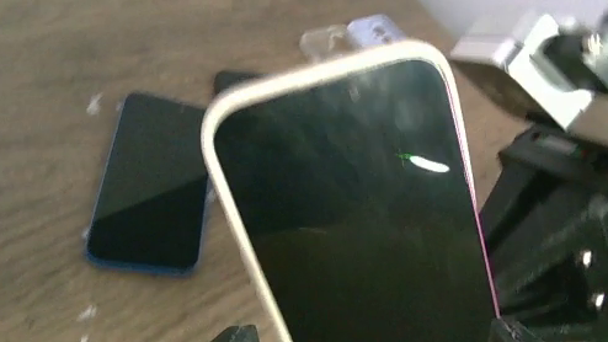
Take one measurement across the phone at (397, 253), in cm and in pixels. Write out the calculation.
Physical span ≈ 7.3 cm
Opposite edges: (259, 292), (479, 230)
Span in pixels = sqrt((479 - 259)^2 + (292 - 230)^2) = 229 px
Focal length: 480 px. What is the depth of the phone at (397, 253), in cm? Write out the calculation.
Depth = focal length * physical span / span in pixels = 480 * 7.3 / 229 = 15.3 cm
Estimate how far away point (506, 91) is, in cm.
17.7
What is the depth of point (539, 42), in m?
0.155
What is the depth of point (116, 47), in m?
0.405
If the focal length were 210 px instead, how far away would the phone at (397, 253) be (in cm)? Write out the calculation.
Depth = focal length * physical span / span in pixels = 210 * 7.3 / 229 = 6.7 cm
